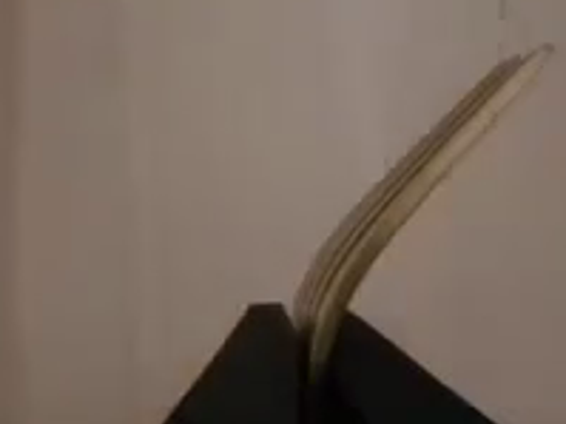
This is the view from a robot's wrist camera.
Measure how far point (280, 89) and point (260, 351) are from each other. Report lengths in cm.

9 centimetres

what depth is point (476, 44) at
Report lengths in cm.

17 centimetres

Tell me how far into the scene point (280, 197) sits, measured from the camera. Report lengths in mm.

169 millimetres

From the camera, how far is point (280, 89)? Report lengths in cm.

17 centimetres

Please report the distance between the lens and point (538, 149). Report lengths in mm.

170 millimetres

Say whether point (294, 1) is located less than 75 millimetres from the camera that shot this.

no

